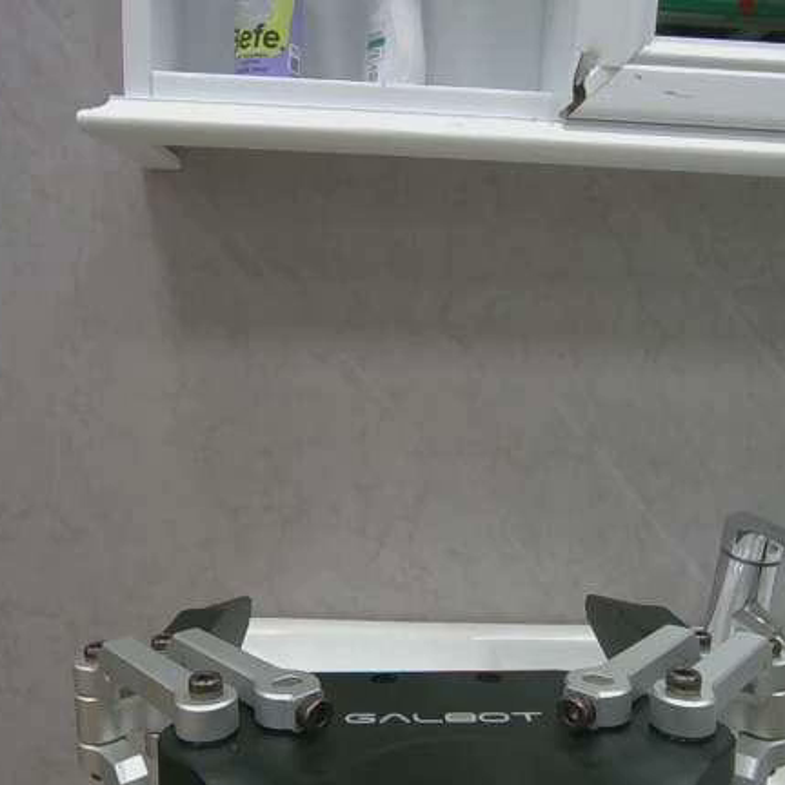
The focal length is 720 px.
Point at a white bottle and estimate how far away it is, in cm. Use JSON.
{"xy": [393, 53], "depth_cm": 48.0}
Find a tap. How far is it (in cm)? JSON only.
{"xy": [753, 546], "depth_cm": 51.7}
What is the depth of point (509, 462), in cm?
59.7
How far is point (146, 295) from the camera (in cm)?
56.2
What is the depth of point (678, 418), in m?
0.59
